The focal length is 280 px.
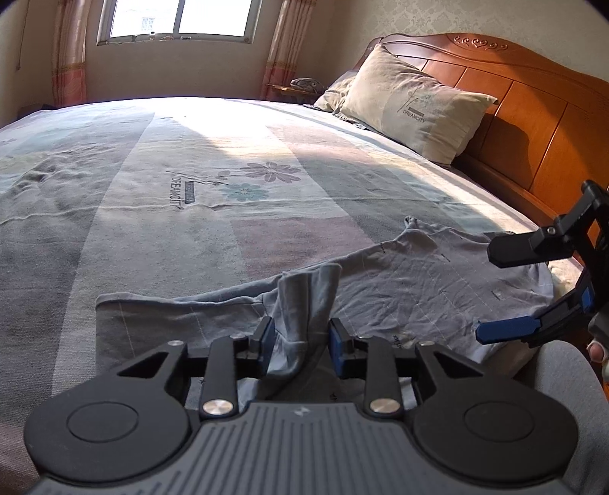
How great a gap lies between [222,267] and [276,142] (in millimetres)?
479

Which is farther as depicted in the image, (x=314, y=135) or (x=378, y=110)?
(x=378, y=110)

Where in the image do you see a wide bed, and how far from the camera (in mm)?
(152, 213), 310 mm

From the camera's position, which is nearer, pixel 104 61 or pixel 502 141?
pixel 502 141

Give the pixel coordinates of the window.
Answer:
(178, 19)

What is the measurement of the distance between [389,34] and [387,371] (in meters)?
2.100

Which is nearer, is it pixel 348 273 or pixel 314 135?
pixel 348 273

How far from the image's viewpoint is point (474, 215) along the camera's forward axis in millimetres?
558

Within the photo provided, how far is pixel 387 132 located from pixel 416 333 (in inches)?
40.58

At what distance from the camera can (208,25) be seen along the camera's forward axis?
1.788 meters

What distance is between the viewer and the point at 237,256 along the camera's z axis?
11.11 inches

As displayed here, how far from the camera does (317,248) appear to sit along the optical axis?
322mm

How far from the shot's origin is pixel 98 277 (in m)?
0.212

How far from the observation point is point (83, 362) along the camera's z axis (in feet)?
0.475

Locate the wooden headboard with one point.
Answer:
[533, 126]

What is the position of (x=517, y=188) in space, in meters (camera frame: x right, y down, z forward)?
(0.732, -0.232, 0.736)

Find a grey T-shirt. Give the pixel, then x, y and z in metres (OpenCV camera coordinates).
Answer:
(418, 281), at (0.133, 0.028, 0.302)

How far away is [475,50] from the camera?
84.5 cm

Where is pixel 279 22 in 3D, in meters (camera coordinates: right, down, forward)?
(-0.189, -2.003, 1.806)

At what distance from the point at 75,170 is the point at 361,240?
492mm

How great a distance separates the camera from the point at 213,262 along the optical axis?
0.265m
